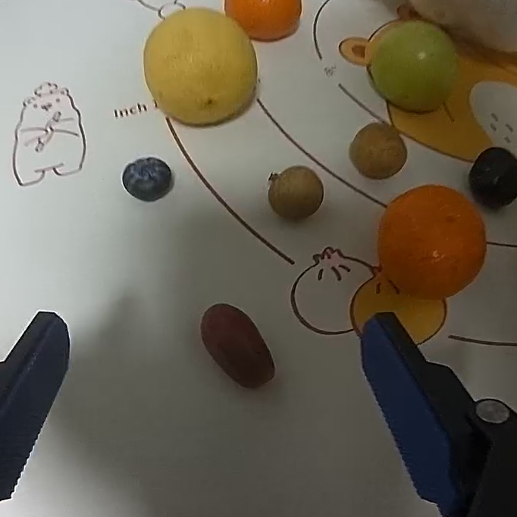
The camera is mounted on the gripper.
### I'd like to know the width of the reddish grape seen at (237,346). [centimetres] A rough figure will do.
about 2cm

### Longest side of the reddish grape seen at (237,346) — how long? [centimetres] A rough figure will do.
about 3cm

